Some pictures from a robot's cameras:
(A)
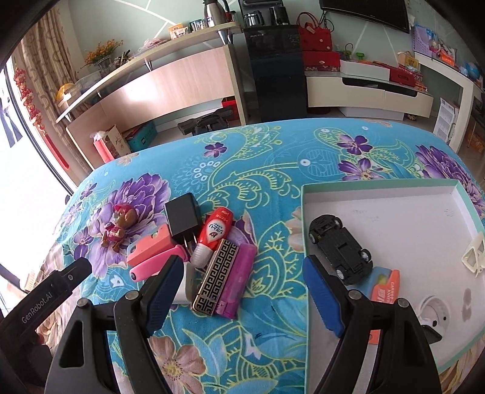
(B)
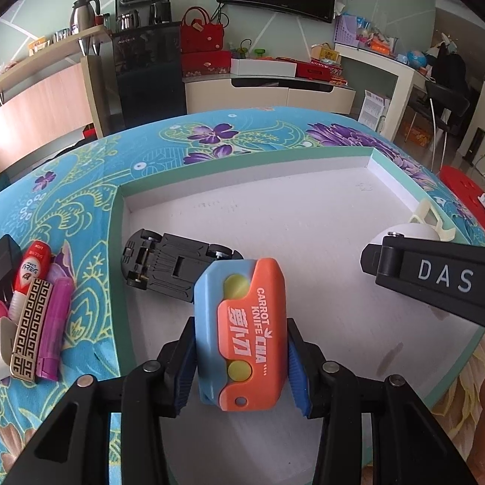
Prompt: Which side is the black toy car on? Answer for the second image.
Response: Left

